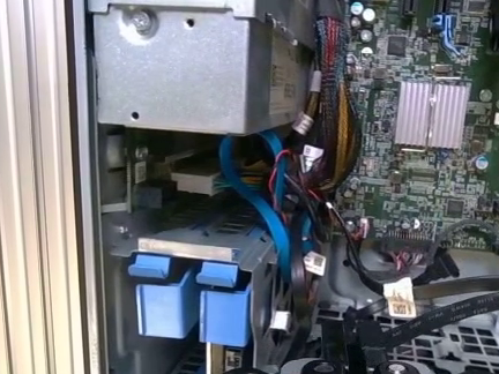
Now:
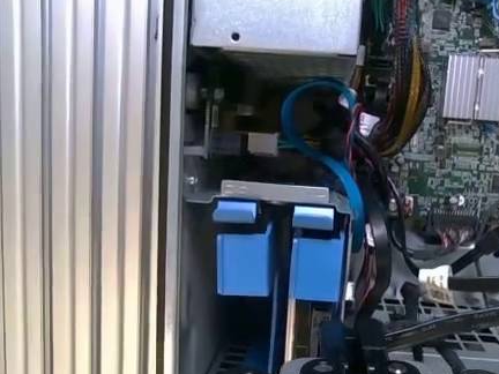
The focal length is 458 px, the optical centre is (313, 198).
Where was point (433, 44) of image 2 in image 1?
[389, 70]
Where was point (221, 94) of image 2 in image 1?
[143, 152]
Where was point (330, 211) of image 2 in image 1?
[234, 268]
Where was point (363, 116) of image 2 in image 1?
[308, 149]
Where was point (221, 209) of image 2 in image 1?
[136, 264]
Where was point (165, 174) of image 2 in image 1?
[82, 237]
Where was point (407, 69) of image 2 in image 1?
[334, 115]
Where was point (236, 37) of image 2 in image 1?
[135, 116]
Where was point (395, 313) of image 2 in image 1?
hidden
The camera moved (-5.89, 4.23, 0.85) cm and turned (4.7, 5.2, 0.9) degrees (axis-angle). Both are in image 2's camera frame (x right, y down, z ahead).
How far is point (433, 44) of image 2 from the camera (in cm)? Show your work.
In image 1: (389, 70)
Lens distortion: small
With the camera's turn undone = (389, 70) rotated by (-4.7, -5.2, -0.9) degrees = (344, 110)
Parallax in x = 344 − 433 = -89 px
Pixels from centre = 344 − 313 = 31 px
Depth = (focal length × move right − pixels from centre × move ahead) / parallax = (458 × (-5.89) − 31 × 0.85) / (-89) = (-2697.62 − 26.35) / (-89) = -2723.97 / (-89) = 30.6 cm
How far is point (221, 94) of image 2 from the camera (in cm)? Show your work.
In image 1: (143, 152)
Lens distortion: small
With the camera's turn undone = (143, 152) rotated by (-4.7, -5.2, -0.9) degrees = (94, 192)
Parallax in x = 94 − 221 = -127 px
Pixels from centre = 94 − 313 = -219 px
Depth = (focal length × move right − pixels from centre × move ahead) / parallax = (458 × (-5.89) − (-219) × 0.85) / (-127) = (-2697.62 − (-186.15)) / (-127) = -2511.47 / (-127) = 19.8 cm
